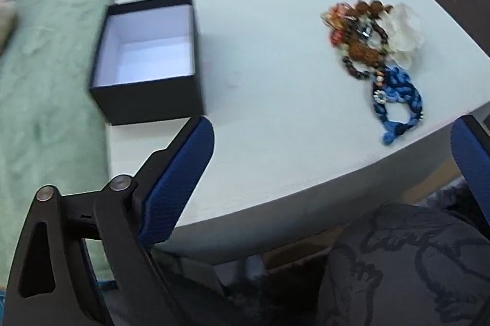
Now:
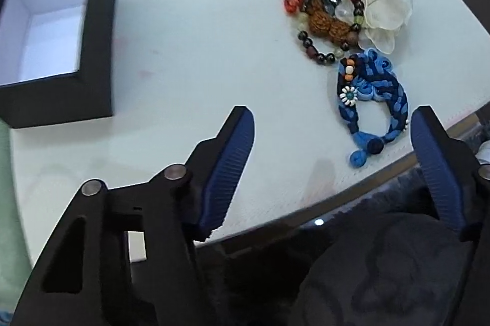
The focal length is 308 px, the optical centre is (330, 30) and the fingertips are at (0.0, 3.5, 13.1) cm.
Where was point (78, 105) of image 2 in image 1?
[178, 105]
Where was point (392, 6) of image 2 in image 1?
[408, 36]
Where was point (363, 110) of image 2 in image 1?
[390, 108]
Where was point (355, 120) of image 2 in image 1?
[385, 114]
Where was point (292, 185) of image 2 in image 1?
[342, 156]
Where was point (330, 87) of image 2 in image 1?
[366, 93]
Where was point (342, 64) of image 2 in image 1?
[374, 76]
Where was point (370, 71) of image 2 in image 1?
[394, 81]
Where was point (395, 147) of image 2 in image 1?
[415, 132]
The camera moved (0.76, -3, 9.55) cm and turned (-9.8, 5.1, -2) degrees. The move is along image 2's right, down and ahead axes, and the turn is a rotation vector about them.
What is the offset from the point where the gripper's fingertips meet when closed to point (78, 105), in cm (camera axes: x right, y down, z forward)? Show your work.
In image 1: (178, 105)
Lens distortion: too large to triangulate
Depth: about 14.4 cm
Right of the camera: about -16.3 cm
Down from the camera: about 4.8 cm
Offset = (right, down, depth) - fingertips = (-16.3, 4.8, 14.4) - (0.0, 3.5, 13.1) = (-16.3, 1.3, 1.3) cm
If I closed now, would that point be between the fingertips? no
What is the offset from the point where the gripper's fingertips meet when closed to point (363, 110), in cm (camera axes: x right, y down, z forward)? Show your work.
In image 1: (390, 108)
Lens distortion: small
With the camera's turn undone = (390, 108) rotated by (9.8, -5.1, 2) degrees = (359, 55)
Parallax in y = 55 - 110 = -55 px
Pixels from centre = 55 - 30 = 25 px
Depth = (focal length * move down - pixels from centre * move ahead) / parallax = (308 * (-3) - 25 * 9.55) / (-55) = (-924 - 238.75) / (-55) = -1162.75 / (-55) = 21.1 cm
Right of the camera: about 2.3 cm
Down from the camera: about 5.7 cm
Offset = (right, down, depth) - fingertips = (2.3, 5.7, 21.1) - (0.0, 3.5, 13.1) = (2.3, 2.2, 8.0) cm
If I closed now, would that point be between the fingertips? no
